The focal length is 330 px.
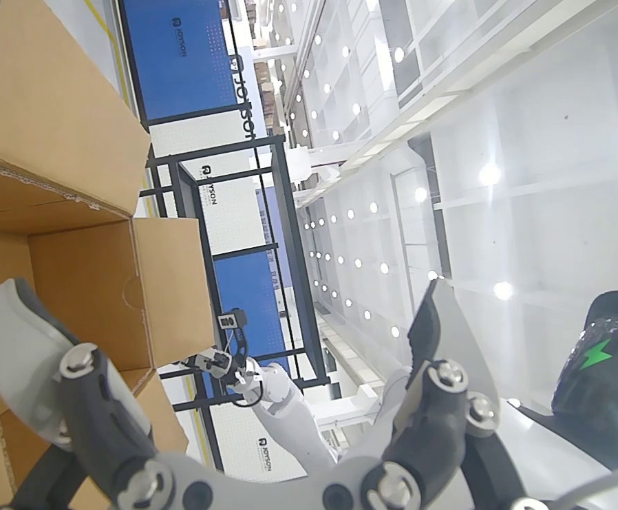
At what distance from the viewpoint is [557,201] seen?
4.057m

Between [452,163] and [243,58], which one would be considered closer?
[243,58]

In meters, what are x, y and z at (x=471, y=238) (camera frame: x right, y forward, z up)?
(2.284, 4.927, 0.230)

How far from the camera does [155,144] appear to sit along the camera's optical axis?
3244 mm

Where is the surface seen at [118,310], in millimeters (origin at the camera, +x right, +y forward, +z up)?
(-279, 449, -81)

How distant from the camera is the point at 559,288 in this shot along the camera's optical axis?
13.536 feet

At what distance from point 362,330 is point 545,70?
16.462 ft

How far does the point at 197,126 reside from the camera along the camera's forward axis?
10.920 ft

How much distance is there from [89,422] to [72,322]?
47.0cm

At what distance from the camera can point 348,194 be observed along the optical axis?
23.077 feet

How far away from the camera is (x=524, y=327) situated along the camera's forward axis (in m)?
4.501

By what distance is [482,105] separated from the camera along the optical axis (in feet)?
15.175

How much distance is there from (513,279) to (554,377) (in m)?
1.288

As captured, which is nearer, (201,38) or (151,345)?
(151,345)

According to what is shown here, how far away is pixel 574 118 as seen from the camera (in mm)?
3843

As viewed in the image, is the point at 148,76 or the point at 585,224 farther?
the point at 585,224

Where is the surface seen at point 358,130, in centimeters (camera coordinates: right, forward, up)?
(89.3, 623.4, 227.9)

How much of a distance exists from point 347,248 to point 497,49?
4156 millimetres

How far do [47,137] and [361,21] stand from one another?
610.2 centimetres

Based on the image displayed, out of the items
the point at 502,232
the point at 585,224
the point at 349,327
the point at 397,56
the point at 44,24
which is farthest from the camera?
the point at 349,327

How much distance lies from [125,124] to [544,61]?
16.812 ft

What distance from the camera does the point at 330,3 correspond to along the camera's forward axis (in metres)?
5.423

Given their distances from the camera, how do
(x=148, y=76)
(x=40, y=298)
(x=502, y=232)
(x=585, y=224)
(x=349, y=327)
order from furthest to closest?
(x=349, y=327) > (x=502, y=232) > (x=585, y=224) > (x=148, y=76) > (x=40, y=298)
